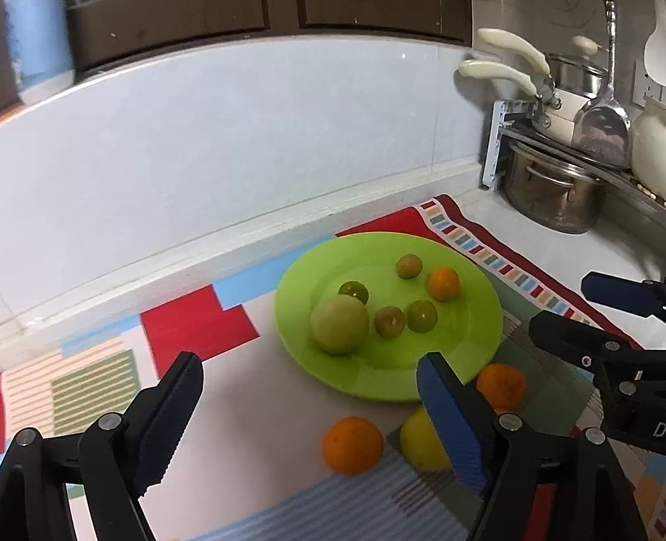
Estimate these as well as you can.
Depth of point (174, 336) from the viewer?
It's roughly 28.7 cm from the lens.

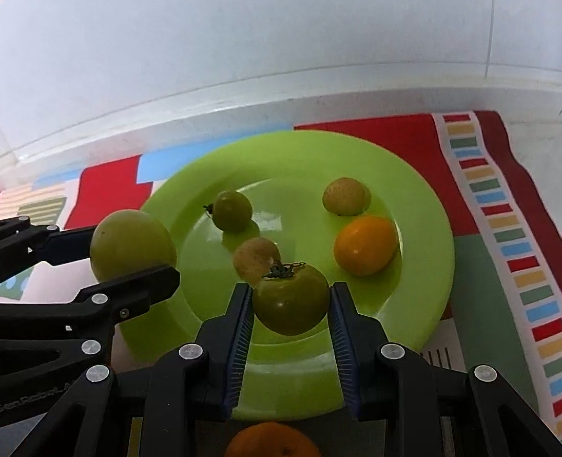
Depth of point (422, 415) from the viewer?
It's roughly 5.3 cm from the lens.

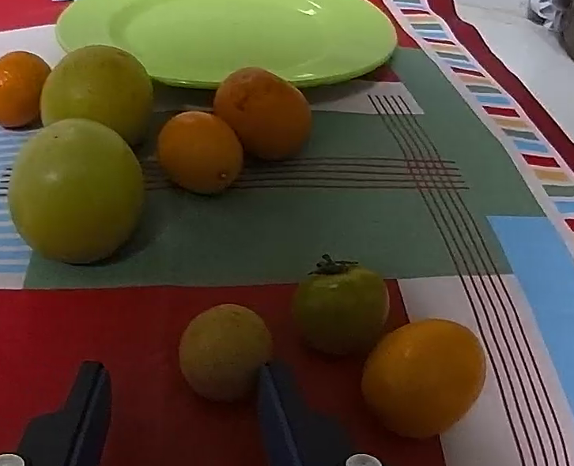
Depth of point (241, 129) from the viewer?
It's roughly 19.0 cm from the lens.

